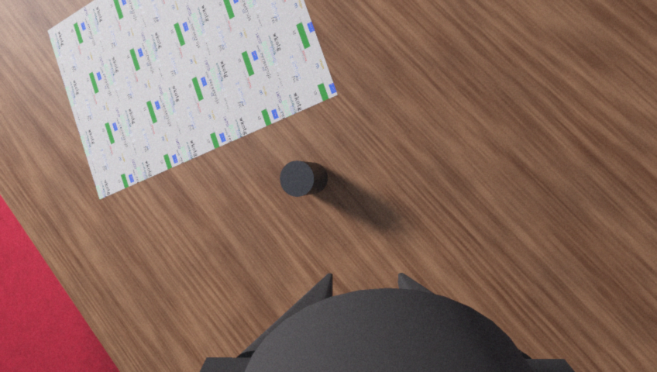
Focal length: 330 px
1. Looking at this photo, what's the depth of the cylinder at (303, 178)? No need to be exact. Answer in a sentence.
The camera sees the cylinder at (303, 178) at a depth of 27 centimetres.
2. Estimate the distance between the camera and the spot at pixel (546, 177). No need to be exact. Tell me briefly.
The depth of the spot at pixel (546, 177) is 26 centimetres.
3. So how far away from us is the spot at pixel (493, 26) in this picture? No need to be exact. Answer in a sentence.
The spot at pixel (493, 26) is at a depth of 27 centimetres.
